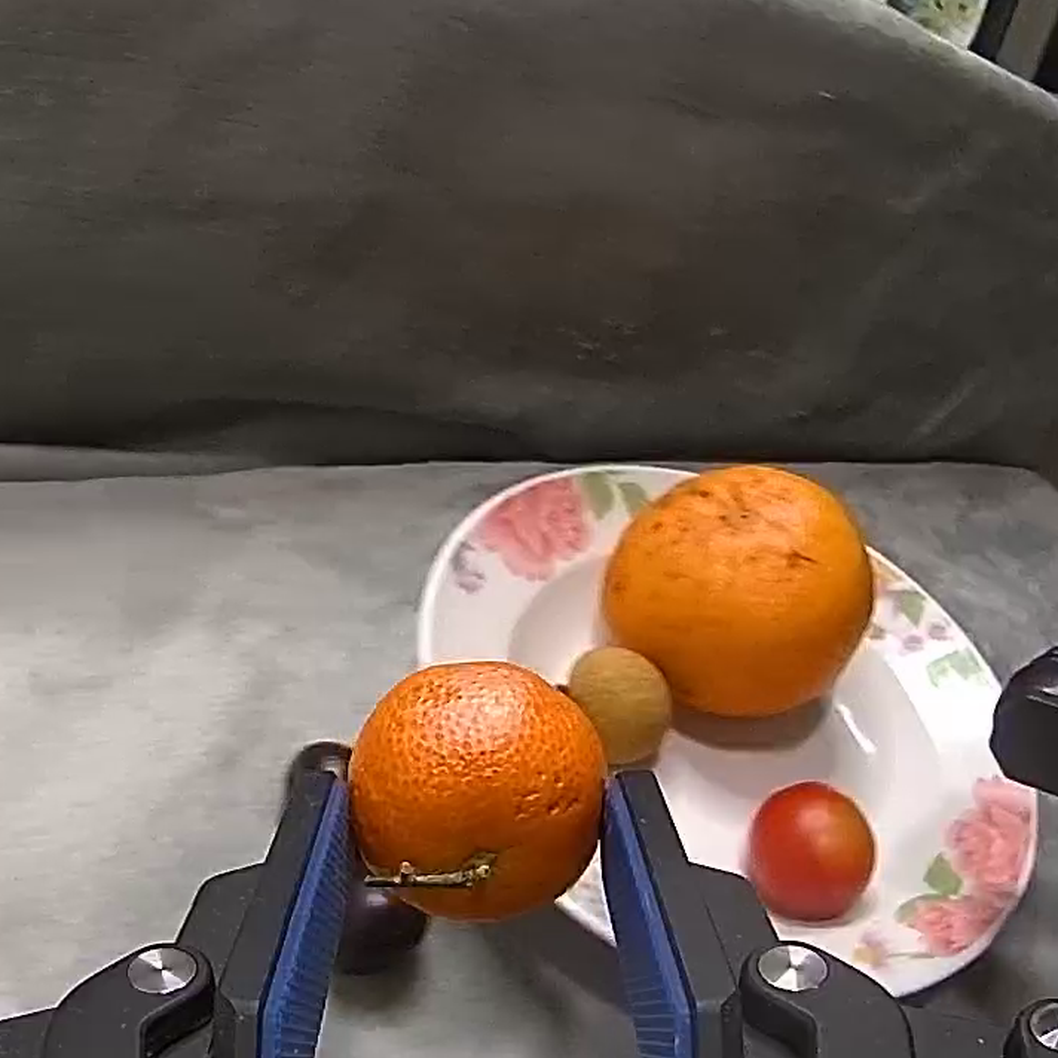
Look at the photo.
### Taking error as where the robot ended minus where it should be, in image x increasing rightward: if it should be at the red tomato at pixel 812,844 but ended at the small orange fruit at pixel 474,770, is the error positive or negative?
negative

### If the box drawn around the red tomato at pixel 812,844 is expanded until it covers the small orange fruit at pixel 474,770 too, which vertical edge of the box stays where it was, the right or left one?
right

